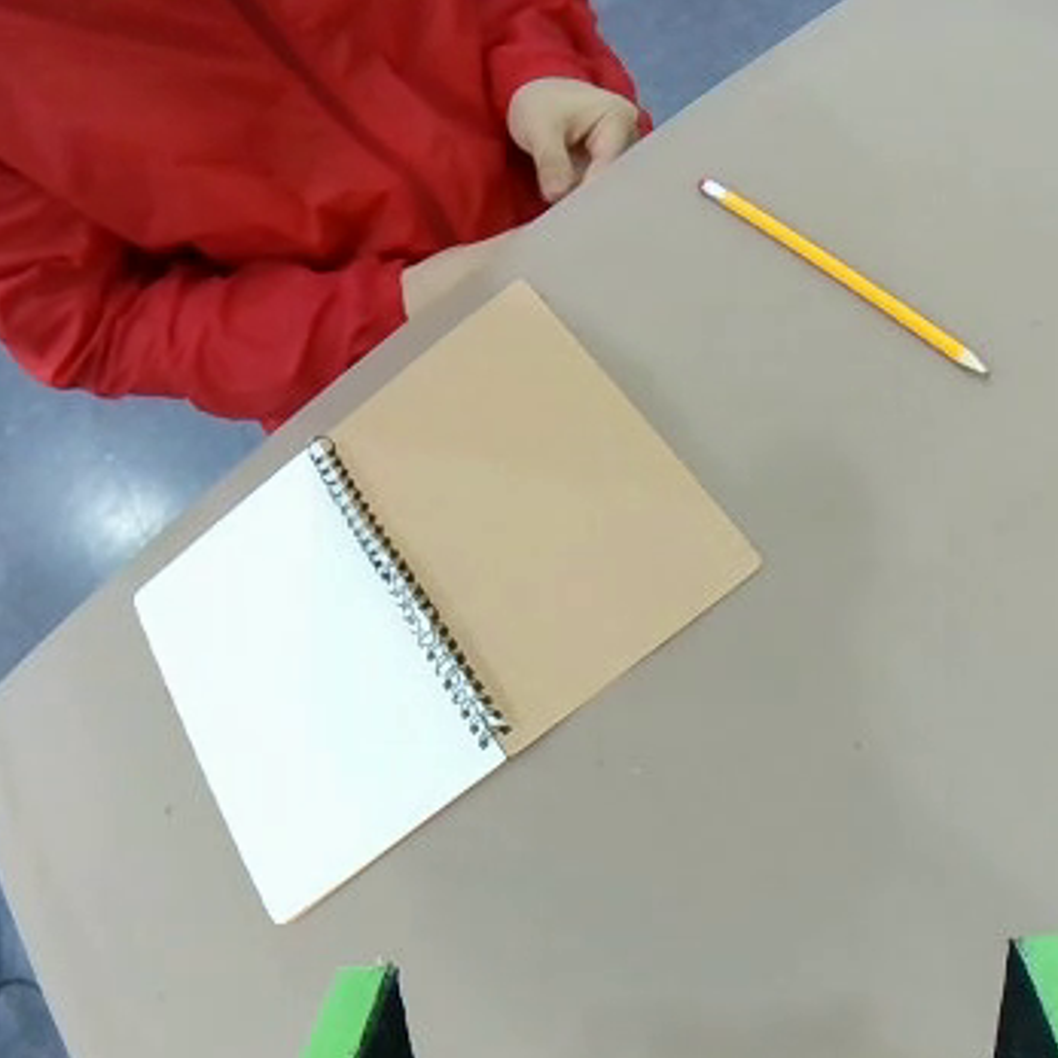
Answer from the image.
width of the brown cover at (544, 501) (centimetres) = 12.9
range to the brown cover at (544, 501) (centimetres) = 51.2
